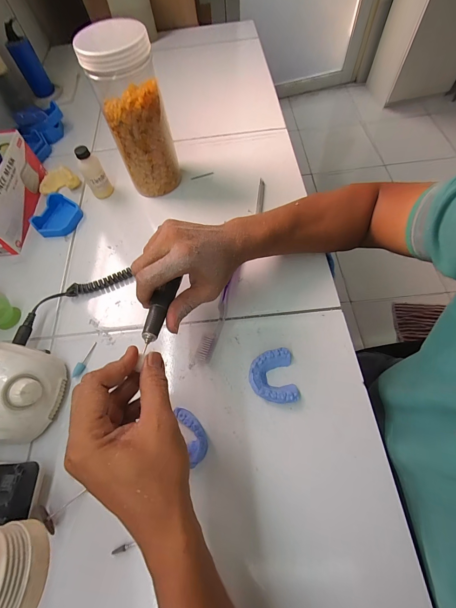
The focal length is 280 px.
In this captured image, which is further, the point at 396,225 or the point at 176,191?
the point at 176,191

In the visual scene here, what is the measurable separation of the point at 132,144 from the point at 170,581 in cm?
48.4

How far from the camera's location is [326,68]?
215.5cm

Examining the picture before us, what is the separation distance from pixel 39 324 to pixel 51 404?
0.131m

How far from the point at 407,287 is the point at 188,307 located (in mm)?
1239

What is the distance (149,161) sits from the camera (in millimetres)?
439

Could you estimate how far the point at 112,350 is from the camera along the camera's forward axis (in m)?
0.379

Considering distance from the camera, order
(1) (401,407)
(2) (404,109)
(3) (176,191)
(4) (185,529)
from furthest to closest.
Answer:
(2) (404,109) → (3) (176,191) → (1) (401,407) → (4) (185,529)

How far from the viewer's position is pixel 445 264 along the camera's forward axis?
30.2 centimetres

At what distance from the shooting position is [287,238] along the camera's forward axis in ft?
1.206

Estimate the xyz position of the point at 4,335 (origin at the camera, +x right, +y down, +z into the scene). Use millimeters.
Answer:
(-325, 45, 404)

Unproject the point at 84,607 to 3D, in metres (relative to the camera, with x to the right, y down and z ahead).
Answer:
(-0.136, 0.287, 0.270)

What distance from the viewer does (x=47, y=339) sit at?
392 mm

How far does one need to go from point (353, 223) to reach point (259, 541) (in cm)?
38.4

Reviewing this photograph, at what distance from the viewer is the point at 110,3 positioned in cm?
71.0

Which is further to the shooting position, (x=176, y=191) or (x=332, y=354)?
(x=176, y=191)

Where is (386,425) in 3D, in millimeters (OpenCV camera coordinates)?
(184, 141, 338)

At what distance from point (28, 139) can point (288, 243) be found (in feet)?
1.916

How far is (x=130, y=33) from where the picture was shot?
33.3cm

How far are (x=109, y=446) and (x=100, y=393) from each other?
3.9cm

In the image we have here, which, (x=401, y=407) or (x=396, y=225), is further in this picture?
(x=396, y=225)

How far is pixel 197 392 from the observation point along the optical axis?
0.349m

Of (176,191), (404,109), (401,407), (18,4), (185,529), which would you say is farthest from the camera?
(404,109)
